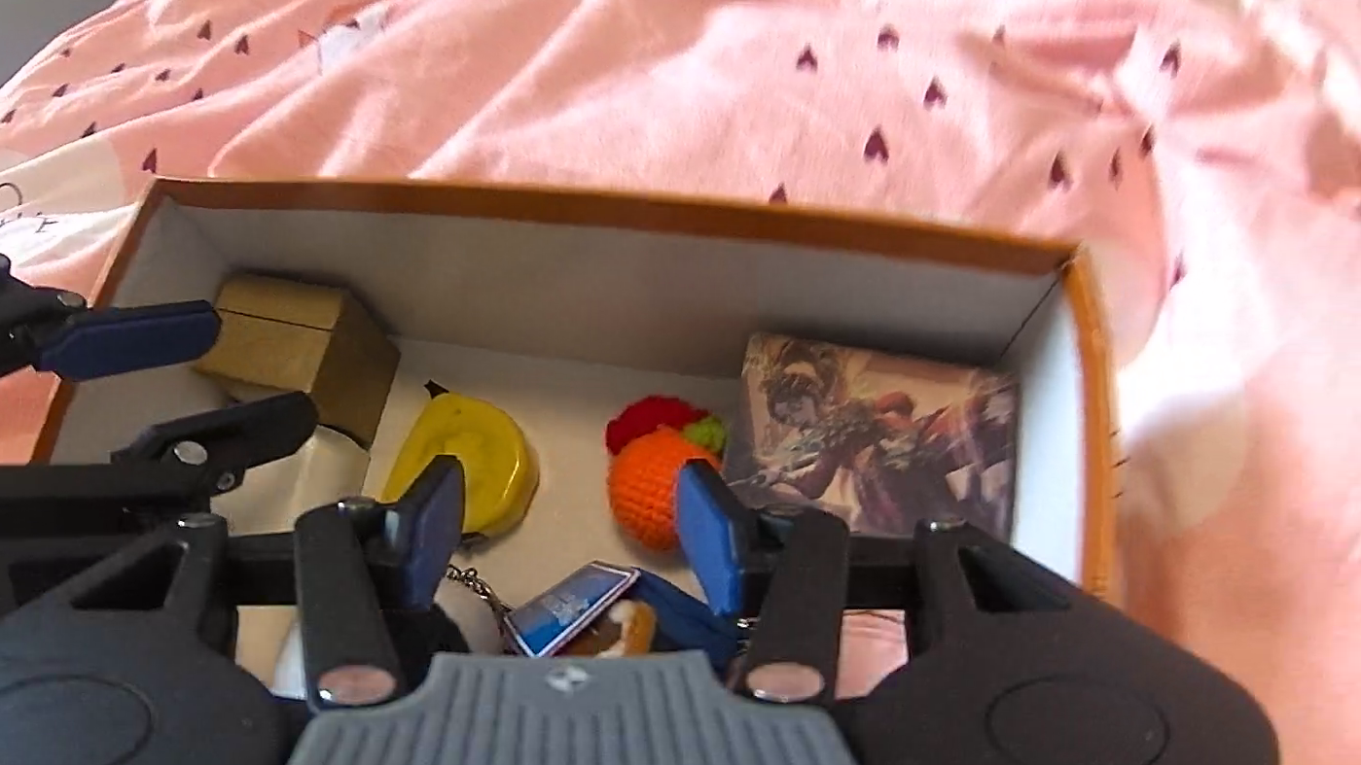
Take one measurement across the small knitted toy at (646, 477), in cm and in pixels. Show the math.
Real span ≈ 4.9 cm
Endpoints: (620, 526), (686, 402)
Span in the image = √((686 − 620)² + (526 − 402)²) = 140 px
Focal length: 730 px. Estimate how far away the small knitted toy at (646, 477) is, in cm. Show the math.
Depth = focal length × real span ÷ span in the image = 730 × 4.9 ÷ 140 = 25.6 cm
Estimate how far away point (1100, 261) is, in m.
0.225
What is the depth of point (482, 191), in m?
0.194
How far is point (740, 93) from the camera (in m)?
0.283
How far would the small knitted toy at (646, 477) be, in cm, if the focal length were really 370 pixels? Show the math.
Depth = focal length × real span ÷ span in the image = 370 × 4.9 ÷ 140 = 13.0 cm
